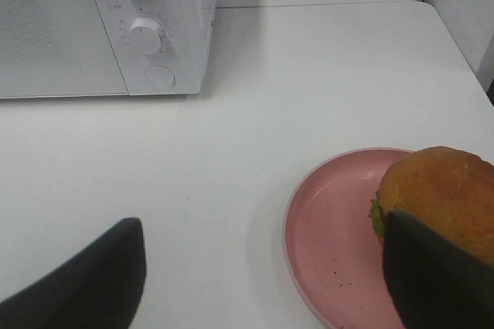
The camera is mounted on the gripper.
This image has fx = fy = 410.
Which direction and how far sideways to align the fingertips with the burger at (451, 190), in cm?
13.6 cm to the right.
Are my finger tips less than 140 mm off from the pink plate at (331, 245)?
no
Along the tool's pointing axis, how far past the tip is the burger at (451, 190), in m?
0.150 m forward.
